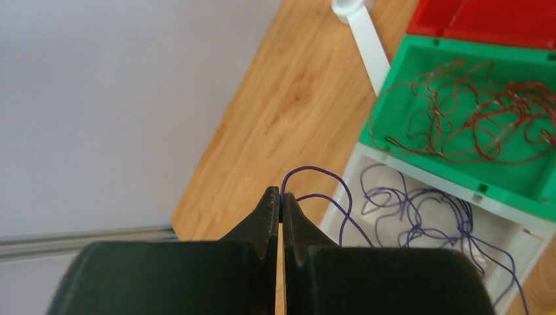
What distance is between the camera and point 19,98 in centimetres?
38.1

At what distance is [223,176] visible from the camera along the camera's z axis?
57.5 cm

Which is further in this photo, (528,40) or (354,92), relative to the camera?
(354,92)

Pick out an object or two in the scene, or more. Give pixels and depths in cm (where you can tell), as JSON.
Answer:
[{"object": "purple cable", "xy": [308, 168]}, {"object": "white bin", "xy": [524, 235], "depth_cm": 23.9}]

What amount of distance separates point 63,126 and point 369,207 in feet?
1.523

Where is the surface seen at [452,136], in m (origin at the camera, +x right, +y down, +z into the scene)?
(0.190, -0.026, 0.315)

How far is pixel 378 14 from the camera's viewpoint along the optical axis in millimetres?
395

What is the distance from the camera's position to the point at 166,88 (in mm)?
494

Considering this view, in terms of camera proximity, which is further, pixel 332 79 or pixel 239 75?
pixel 239 75

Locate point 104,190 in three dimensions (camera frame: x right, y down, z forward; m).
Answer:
(-0.342, 0.058, 0.538)

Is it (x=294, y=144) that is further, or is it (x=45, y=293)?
(x=45, y=293)

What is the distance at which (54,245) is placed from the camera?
517mm

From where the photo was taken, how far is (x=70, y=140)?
0.449 meters

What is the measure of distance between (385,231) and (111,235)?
555mm

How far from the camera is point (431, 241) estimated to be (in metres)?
0.317

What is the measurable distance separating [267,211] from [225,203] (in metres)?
0.471

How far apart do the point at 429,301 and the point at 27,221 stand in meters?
0.652

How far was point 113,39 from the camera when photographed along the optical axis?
404mm
